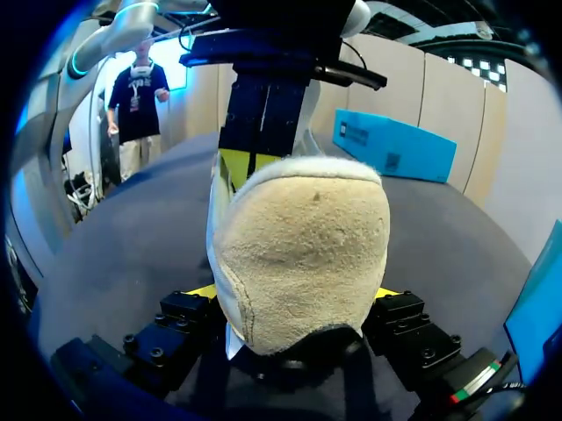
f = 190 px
[INFO] depth at the spot at pixel (255, 137): 0.097 meters
[INFO] viewer distance to the spot at pixel (438, 219): 0.255 meters
[INFO] the spot at pixel (409, 194) to the spot at pixel (381, 153) straight line: 0.118 meters
[INFO] camera depth of the spot at pixel (409, 194): 0.330 meters
[INFO] the spot at pixel (236, 112) z distance from camera: 0.092 meters
[INFO] depth of the spot at pixel (220, 151): 0.100 meters
